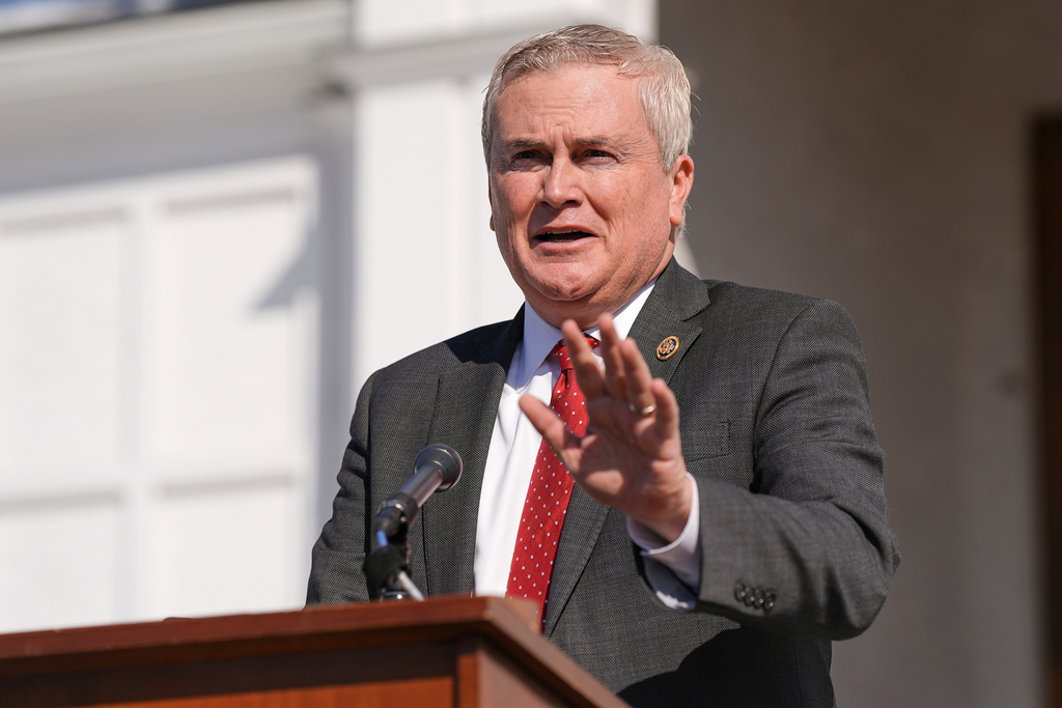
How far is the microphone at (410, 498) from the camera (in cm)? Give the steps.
Edges: (455, 450), (374, 536)
Physical span parallel to the image plane ≈ 9.3 cm
Apparent span = √((455 - 374)² + (536 - 450)²) = 118 px
Focal length ≈ 4230 px
Depth = focal length · physical span / apparent span = 4230 · 9.3 / 118 = 333.4 cm
